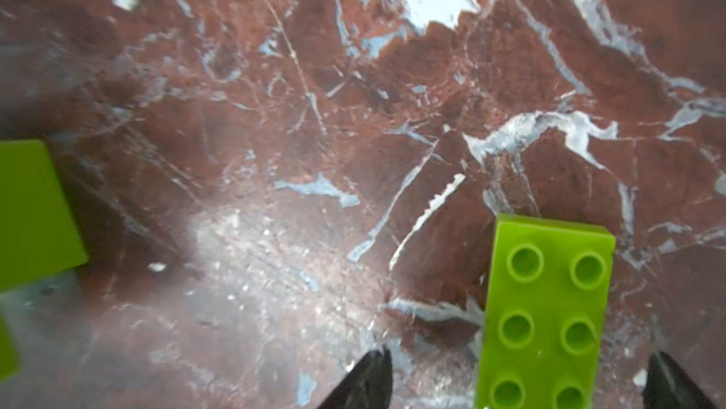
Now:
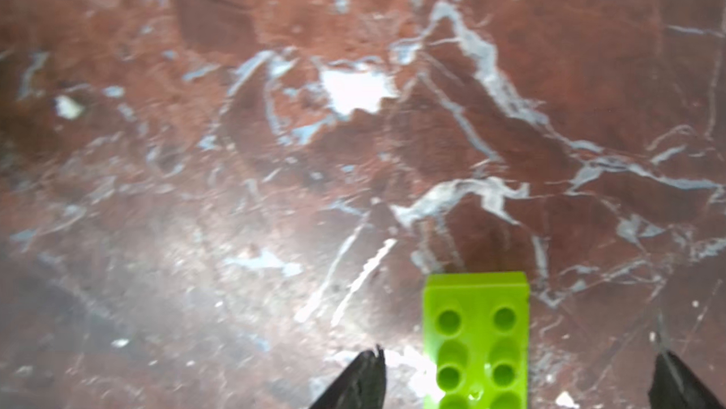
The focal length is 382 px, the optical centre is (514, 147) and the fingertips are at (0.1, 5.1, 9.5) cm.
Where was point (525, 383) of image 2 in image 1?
[599, 353]
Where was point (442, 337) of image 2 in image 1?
[516, 279]
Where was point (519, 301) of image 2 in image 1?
[604, 252]
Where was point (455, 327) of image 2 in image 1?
[532, 268]
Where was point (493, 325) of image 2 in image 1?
[574, 274]
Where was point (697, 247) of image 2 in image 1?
out of view
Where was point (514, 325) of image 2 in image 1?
[598, 278]
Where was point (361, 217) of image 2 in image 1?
[429, 146]
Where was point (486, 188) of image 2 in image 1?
[570, 124]
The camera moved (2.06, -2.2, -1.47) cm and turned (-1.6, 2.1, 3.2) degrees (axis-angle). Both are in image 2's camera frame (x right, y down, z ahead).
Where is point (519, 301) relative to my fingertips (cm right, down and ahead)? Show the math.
Same point in image 1: (604, 252)
Lens distortion: small
Corrected for the turn = (604, 252) rotated by (1.6, -2.1, -3.2) degrees = (594, 235)
Shift in x = 594 - 519 = 75 px
Pixels from centre = 594 - 514 = 80 px
Depth = (focal length * move right - pixels from centre * move ahead) / shift = (382 * 2.06 - 80 * (-1.47)) / 75 = (786.92 - (-117.6)) / 75 = 904.52 / 75 = 12.1 cm
Right of the camera: about 0.2 cm
Down from the camera: about 4.5 cm
From the fingertips = (right, down, depth) - fingertips = (0.2, 4.5, 12.1) - (0.1, 5.1, 9.5) = (0.1, -0.6, 2.6) cm
Between the fingers? no
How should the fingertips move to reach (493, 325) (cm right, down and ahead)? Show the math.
Same point in image 1: (574, 274)
Lens distortion: small
Corrected for the turn = (574, 274) rotated by (1.6, -2.1, -3.2) degrees = (566, 259)
Shift in x = 566 - 493 = 73 px
Pixels from centre = 566 - 514 = 52 px
Depth = (focal length * move right - pixels from centre * move ahead) / shift = (382 * 2.06 - 52 * (-1.47)) / 73 = (786.92 - (-76.44)) / 73 = 863.36 / 73 = 11.8 cm
Right of the camera: about -0.7 cm
Down from the camera: about 5.1 cm
From the fingertips = (right, down, depth) - fingertips = (-0.7, 5.1, 11.8) - (0.1, 5.1, 9.5) = (-0.8, 0.0, 2.3) cm
Between the fingers? no
